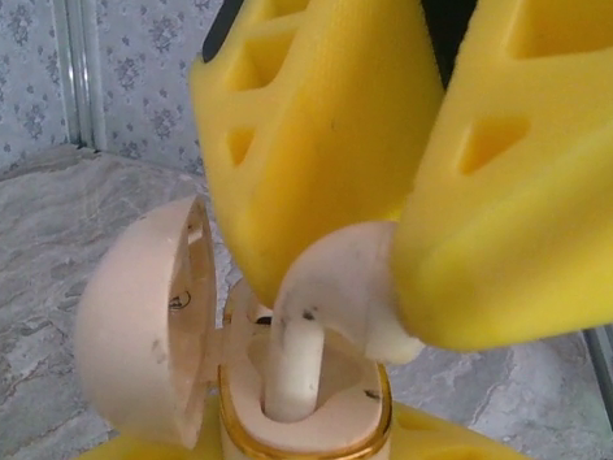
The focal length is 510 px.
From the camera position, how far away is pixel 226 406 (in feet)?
0.198

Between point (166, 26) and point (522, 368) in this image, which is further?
point (166, 26)

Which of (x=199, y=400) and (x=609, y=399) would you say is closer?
(x=199, y=400)

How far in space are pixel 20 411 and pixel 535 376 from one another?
0.434 metres

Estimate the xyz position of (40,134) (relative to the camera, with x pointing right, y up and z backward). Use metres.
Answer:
(-0.379, 0.136, -0.709)

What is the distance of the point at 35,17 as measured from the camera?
653 millimetres

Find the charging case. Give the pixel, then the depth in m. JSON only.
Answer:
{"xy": [300, 448], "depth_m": 0.054}

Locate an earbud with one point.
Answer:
(329, 285)

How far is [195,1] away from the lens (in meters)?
0.658

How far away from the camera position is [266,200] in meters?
0.061

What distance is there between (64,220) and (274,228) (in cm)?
56.9

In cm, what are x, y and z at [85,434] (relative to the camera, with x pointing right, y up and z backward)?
(-15.5, -14.3, -34.6)

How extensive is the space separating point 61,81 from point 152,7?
0.582ft

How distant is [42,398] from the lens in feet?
1.196

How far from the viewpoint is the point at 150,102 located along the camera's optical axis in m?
0.746

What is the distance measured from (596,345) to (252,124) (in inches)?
22.31

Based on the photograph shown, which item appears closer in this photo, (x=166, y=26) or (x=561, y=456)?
(x=561, y=456)

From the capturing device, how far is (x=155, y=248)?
0.061 metres

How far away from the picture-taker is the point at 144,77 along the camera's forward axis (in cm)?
72.9
